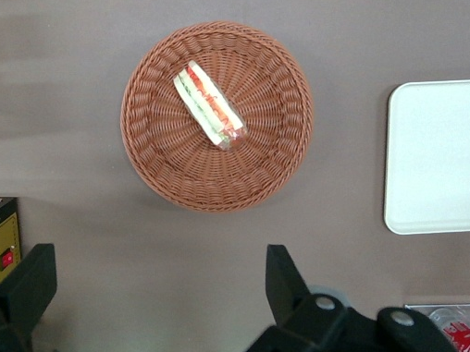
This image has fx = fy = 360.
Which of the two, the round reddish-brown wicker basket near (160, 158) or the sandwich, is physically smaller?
sandwich
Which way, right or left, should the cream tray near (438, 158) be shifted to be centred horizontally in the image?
left
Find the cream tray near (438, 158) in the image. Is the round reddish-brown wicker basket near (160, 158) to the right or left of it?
left
